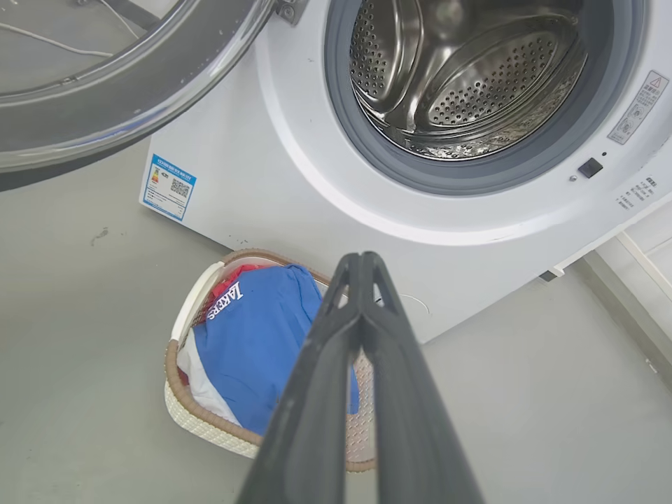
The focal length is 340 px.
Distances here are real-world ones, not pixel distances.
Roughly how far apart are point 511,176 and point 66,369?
24.25 inches

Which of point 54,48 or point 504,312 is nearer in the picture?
point 54,48

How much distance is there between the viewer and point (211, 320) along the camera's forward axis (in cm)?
43.7

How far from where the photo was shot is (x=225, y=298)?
0.45 meters

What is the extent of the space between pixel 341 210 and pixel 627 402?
4.101 ft

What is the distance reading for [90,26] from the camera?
842mm

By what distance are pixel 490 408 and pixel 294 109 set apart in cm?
73.6

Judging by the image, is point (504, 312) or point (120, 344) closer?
point (120, 344)

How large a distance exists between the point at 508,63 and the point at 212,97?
2.014 feet

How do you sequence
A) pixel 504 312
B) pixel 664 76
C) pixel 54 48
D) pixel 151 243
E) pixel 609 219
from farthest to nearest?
pixel 504 312 → pixel 54 48 → pixel 151 243 → pixel 609 219 → pixel 664 76

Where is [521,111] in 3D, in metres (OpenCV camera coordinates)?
(0.410, -0.312, 0.714)

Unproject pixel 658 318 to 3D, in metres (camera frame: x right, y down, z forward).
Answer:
(1.584, 0.331, 1.525)

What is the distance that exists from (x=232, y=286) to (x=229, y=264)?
0.100ft

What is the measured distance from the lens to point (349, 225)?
529mm

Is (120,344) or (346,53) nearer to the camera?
(346,53)

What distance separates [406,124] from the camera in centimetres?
81.1

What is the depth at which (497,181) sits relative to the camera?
1.483 ft

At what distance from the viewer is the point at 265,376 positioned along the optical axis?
44.0 centimetres

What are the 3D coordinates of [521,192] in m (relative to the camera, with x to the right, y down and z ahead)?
(0.257, -0.082, 0.454)

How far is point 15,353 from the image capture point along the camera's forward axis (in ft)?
1.39

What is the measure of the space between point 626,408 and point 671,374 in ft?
2.00

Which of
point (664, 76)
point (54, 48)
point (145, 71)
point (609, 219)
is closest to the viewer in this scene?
point (145, 71)

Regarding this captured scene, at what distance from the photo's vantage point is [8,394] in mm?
398
